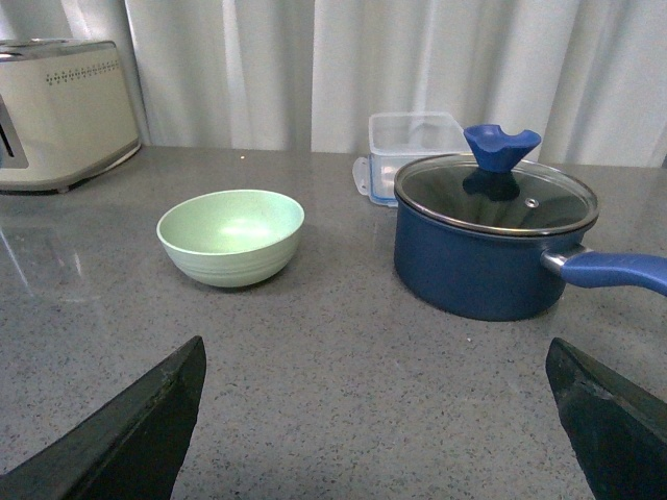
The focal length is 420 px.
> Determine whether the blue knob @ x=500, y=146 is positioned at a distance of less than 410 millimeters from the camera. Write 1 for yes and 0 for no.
1
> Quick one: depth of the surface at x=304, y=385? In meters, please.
It's roughly 0.288 meters from the lens.
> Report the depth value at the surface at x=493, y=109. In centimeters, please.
68.9 centimeters, roughly.
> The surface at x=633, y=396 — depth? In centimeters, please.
The depth is 7.7 centimeters.
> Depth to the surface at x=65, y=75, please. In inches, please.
Roughly 21.8 inches from the viewpoint.
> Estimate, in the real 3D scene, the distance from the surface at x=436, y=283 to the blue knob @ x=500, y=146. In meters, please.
About 0.122 meters.
